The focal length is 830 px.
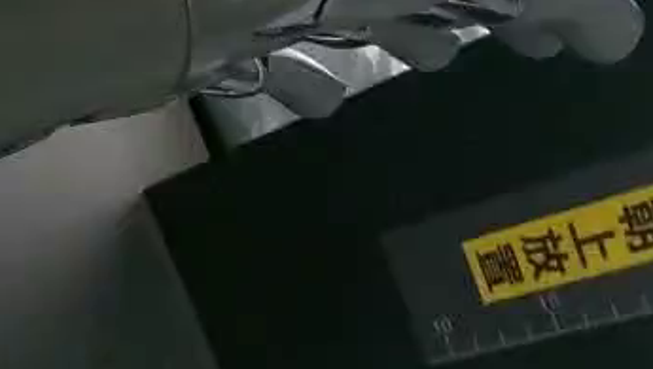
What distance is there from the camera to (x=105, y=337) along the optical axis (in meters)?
0.30

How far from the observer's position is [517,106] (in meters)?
0.26

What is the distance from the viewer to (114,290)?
314 millimetres

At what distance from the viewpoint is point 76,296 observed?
0.30m

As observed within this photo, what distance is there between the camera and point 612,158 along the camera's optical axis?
0.802 ft

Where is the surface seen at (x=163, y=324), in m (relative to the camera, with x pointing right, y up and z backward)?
(-0.062, -0.055, -0.326)

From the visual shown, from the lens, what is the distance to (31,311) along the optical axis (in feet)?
0.93

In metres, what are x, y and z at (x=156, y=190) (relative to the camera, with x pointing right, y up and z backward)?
(-0.067, -0.003, -0.341)

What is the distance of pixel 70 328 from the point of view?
294mm

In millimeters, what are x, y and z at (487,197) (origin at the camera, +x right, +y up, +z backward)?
(53, -4, -268)

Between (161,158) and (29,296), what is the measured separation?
9.2cm

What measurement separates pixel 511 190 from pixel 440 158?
0.089ft

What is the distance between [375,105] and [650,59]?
0.302 ft

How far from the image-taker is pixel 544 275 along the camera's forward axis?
10.30 inches

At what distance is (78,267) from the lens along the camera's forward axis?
305mm

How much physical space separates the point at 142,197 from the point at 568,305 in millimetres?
175
